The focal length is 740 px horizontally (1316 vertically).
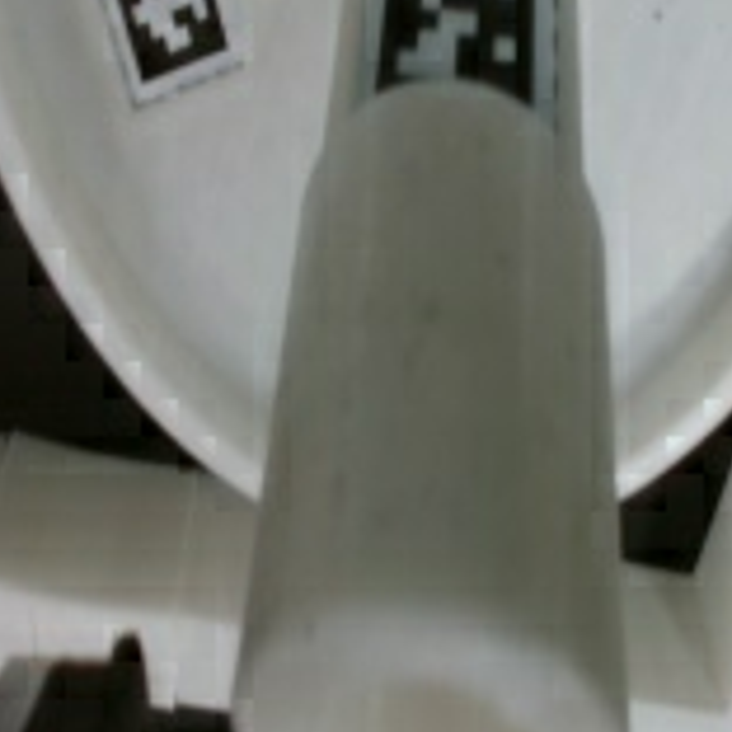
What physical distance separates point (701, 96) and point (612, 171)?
2.1 cm

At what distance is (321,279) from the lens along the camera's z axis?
83 millimetres

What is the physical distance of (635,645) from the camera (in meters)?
0.202

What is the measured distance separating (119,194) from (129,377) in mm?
23

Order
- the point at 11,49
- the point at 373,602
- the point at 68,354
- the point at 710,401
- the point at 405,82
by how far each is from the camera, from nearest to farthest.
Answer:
the point at 373,602 → the point at 405,82 → the point at 11,49 → the point at 710,401 → the point at 68,354

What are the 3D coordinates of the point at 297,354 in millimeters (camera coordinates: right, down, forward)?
(-7, -1, 82)

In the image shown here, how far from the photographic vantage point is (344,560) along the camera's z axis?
0.068 m

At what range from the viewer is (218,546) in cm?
19.7

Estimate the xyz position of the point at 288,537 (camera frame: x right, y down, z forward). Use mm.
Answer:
(-8, 9, 74)

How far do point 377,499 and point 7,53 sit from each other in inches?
4.48

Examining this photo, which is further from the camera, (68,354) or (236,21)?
(68,354)

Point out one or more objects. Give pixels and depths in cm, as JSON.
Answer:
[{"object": "leg", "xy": [443, 410], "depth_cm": 7.0}, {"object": "disc", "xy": [161, 129], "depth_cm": 16.3}]

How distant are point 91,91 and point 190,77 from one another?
2.0cm

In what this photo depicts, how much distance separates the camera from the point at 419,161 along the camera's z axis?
8.1 cm

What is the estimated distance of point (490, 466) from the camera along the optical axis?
0.225ft

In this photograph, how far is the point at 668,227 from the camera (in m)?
0.171

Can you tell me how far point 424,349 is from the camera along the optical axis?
73mm

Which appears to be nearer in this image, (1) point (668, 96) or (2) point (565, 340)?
(2) point (565, 340)
